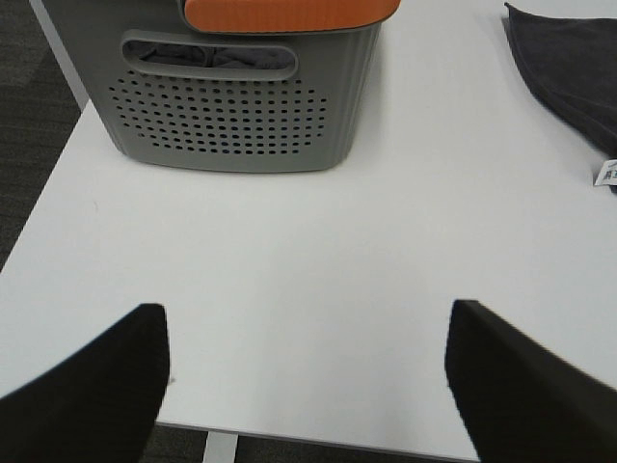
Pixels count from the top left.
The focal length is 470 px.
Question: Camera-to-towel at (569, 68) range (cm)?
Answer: 56.1 cm

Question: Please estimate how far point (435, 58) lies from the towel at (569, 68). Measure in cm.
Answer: 15.5 cm

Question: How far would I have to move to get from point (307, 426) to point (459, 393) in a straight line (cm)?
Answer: 24.4 cm

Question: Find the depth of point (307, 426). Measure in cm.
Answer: 33.1 cm

